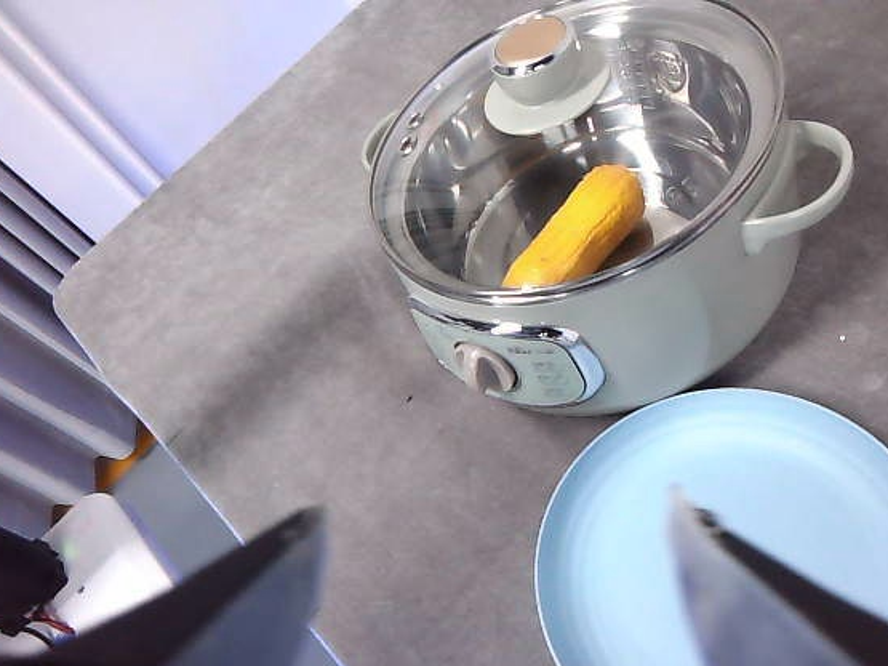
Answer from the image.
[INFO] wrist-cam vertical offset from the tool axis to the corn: 13 millimeters up
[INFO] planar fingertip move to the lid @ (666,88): 106 millimeters to the right, then 80 millimeters up
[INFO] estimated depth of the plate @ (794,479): 393 millimeters
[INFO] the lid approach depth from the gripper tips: 384 millimeters
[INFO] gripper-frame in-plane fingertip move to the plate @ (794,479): 159 millimeters to the right, then 119 millimeters down
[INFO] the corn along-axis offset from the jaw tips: 332 millimeters
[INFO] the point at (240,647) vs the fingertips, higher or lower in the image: lower
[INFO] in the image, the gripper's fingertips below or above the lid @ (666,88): below
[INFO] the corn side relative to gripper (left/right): right
